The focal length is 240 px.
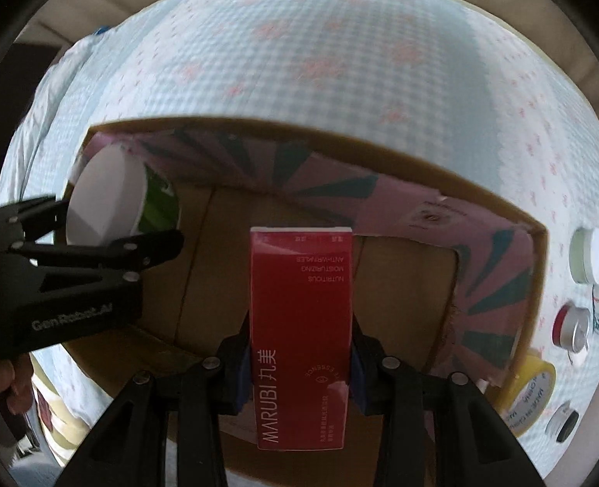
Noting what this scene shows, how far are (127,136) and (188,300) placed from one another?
0.140 m

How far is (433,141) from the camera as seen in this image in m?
0.172

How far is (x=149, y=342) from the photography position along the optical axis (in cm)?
16.1

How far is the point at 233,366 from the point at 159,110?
29.3 cm

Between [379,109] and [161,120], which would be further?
[379,109]

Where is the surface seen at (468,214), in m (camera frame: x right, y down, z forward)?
(0.082, -0.016, 0.093)

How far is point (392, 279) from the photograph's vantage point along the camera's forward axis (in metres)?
0.163

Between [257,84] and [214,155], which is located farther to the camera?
[257,84]

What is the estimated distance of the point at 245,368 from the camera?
0.262 ft

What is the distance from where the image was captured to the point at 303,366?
0.285 ft

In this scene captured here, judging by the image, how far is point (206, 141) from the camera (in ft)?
0.369

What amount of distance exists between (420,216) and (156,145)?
6.57 inches

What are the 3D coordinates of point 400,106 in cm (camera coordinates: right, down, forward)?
(9.4, -12.9, 17.9)

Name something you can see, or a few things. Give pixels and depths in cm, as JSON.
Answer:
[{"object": "open carton", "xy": [406, 160], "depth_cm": 8.2}]

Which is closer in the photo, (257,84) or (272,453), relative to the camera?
(272,453)

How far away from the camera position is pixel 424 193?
0.304ft

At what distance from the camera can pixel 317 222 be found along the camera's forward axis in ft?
0.569

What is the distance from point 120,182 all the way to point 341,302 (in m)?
0.117
